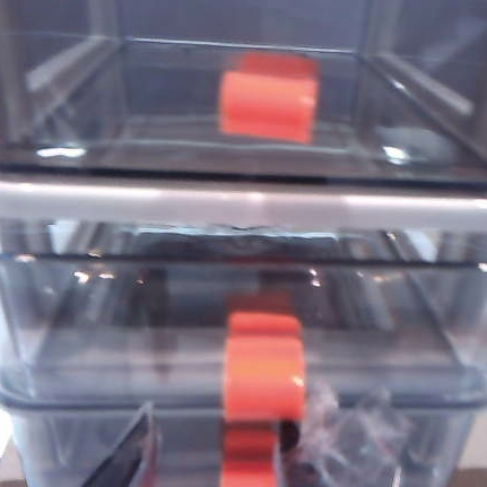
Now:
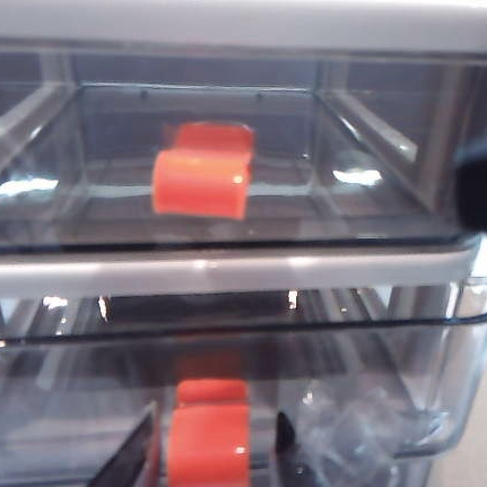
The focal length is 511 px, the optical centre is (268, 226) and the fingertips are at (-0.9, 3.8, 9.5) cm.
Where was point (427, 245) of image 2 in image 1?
[483, 191]
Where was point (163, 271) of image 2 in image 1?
[218, 200]
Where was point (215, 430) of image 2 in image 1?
[270, 360]
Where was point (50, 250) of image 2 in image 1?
[110, 173]
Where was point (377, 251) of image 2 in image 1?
[432, 194]
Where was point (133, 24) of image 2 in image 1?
out of view
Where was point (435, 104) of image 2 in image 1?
out of view
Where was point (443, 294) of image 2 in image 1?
out of view
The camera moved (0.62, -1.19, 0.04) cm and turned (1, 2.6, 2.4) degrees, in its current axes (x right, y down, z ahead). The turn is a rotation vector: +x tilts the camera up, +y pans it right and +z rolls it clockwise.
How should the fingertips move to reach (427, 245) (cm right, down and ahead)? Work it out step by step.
In image 1: (483, 191)
Lens distortion: small
Corrected for the turn = (483, 191) rotated by (-1, -2.6, -2.4) degrees = (455, 192)
Parallax in y = 192 - 245 = -53 px
Pixels from centre = 192 - 226 = -34 px
Depth = (focal length × move down - pixels from centre × move ahead) / parallax = (511 × (-1.19) - (-34) × 0.04) / (-53) = (-608.09 - (-1.36)) / (-53) = -606.73 / (-53) = 11.4 cm
Right of the camera = (x - centre x) × depth / focal length = (427 - 268) × 11.4 / 511 = 3.5 cm
Down from the camera = (y - centre y) × depth / focal length = (245 - 226) × 11.4 / 511 = 0.4 cm
Offset = (right, down, depth) - fingertips = (3.5, 0.4, 11.4) - (-0.9, 3.8, 9.5) = (4.4, -3.4, 1.9) cm
Between the fingers? no
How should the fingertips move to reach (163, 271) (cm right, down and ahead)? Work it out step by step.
In image 1: (218, 200)
Lens distortion: small
Corrected for the turn = (218, 200) rotated by (-1, -2.6, -2.4) degrees = (194, 211)
Parallax in y = 211 - 271 = -60 px
Pixels from centre = 211 - 226 = -15 px
Depth = (focal length × move down - pixels from centre × move ahead) / parallax = (511 × (-1.19) - (-15) × 0.04) / (-60) = (-608.09 - (-0.6)) / (-60) = -607.49 / (-60) = 10.1 cm
Right of the camera = (x - centre x) × depth / focal length = (163 - 268) × 10.1 / 511 = -2.1 cm
Down from the camera = (y - centre y) × depth / focal length = (271 - 226) × 10.1 / 511 = 0.9 cm
Offset = (right, down, depth) - fingertips = (-2.1, 0.9, 10.1) - (-0.9, 3.8, 9.5) = (-1.2, -2.9, 0.6) cm
Between the fingers? no
